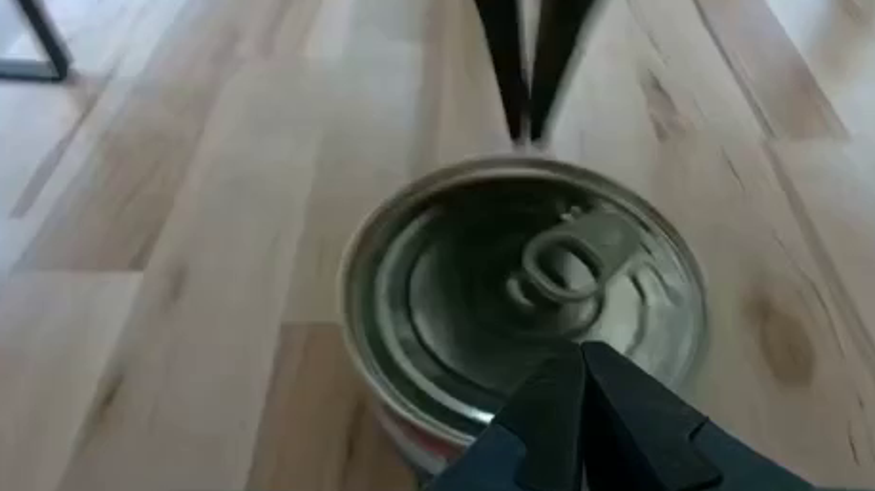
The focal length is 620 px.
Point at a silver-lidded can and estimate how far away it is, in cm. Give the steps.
Location: (514, 258)
Opposite edges: (352, 352), (677, 235)
Size in pixels = √((677 - 352)² + (352 - 235)²) = 345 px
True size ≈ 8.3 cm
Depth = focal length · true size / size in pixels = 620 · 8.3 / 345 = 14.9 cm
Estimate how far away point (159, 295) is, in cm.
18.3
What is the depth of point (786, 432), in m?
0.173
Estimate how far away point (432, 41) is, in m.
0.285
